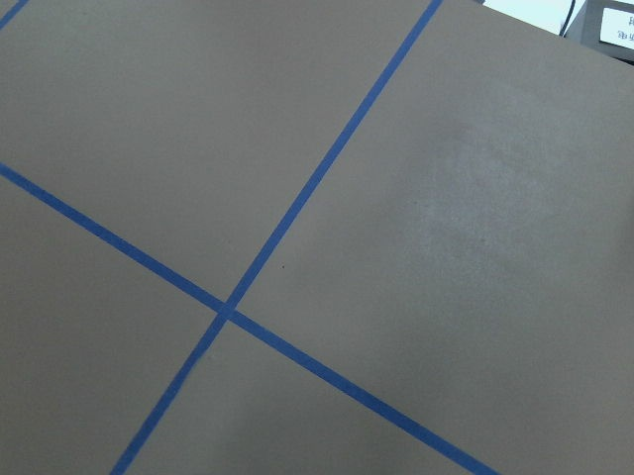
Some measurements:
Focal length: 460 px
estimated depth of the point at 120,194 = 43.2 cm
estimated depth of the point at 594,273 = 39.3 cm
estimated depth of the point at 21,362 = 38.4 cm
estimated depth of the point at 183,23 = 49.5 cm
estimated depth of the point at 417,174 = 42.8 cm
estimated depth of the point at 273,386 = 37.2 cm
